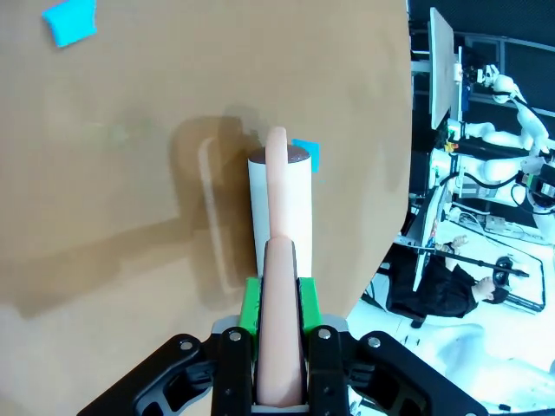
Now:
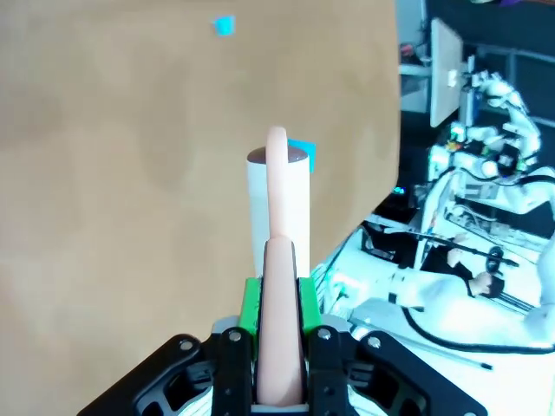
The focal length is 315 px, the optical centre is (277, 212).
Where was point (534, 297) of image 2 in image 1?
[536, 293]
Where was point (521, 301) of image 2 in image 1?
[523, 298]
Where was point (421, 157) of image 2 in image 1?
[421, 163]
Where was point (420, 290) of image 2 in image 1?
[438, 351]
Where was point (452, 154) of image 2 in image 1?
[454, 158]
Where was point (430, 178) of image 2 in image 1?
[431, 186]
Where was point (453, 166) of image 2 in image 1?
[457, 172]
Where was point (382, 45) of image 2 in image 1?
[392, 38]
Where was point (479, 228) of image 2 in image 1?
[473, 223]
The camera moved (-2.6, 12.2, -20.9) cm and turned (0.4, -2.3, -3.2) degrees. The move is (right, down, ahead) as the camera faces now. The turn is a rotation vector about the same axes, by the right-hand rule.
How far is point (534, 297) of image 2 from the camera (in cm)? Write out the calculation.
Same point in image 1: (536, 293)
Lens distortion: too large to triangulate
Estimated depth ≈ 268.1 cm
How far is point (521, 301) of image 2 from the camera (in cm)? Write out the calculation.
Same point in image 1: (523, 298)
Lens distortion: too large to triangulate
Estimated depth ≈ 272.2 cm
